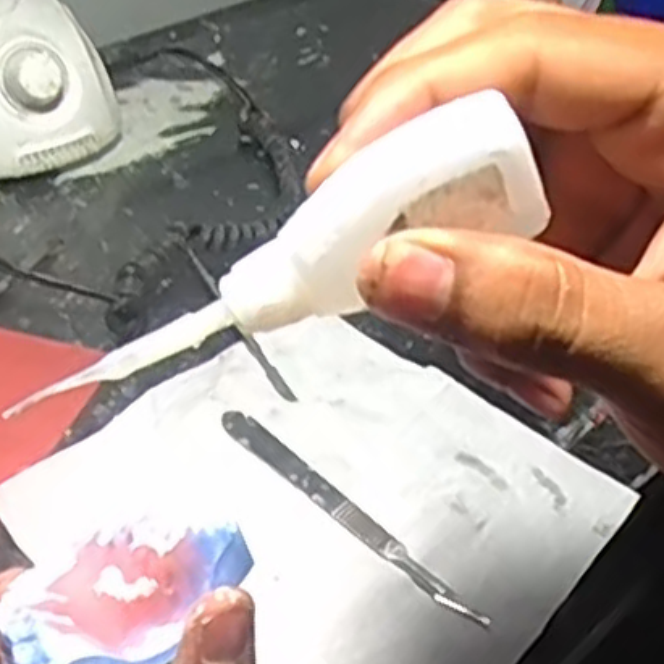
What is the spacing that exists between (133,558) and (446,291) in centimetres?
12.0

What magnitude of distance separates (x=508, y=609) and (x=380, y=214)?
8.47 inches

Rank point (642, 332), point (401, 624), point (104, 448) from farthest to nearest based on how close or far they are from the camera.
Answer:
point (104, 448) > point (401, 624) > point (642, 332)

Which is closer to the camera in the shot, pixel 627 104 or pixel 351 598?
pixel 627 104

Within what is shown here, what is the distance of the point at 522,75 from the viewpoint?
7.18 inches

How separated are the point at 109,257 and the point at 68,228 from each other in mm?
37

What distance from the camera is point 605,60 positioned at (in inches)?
7.16

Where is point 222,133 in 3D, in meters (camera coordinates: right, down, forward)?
(-0.068, -0.122, 0.597)

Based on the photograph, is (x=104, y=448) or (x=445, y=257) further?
(x=104, y=448)

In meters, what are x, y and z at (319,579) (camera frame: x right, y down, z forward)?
(-0.005, 0.091, 0.356)

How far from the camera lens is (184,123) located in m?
0.609

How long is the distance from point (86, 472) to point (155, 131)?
28.7cm

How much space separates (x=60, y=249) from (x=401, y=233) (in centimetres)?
35.5

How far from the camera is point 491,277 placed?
177 millimetres

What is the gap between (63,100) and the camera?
0.537 m

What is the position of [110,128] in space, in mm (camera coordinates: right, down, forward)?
(-128, -118, 561)

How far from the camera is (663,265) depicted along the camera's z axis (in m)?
0.193

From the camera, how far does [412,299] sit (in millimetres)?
180

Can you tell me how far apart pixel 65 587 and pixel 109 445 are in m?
0.136

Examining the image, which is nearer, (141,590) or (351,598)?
(141,590)

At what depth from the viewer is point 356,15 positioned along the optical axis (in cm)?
74.8

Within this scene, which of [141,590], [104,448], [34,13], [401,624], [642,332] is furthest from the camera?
[34,13]

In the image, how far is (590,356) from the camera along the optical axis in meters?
0.175
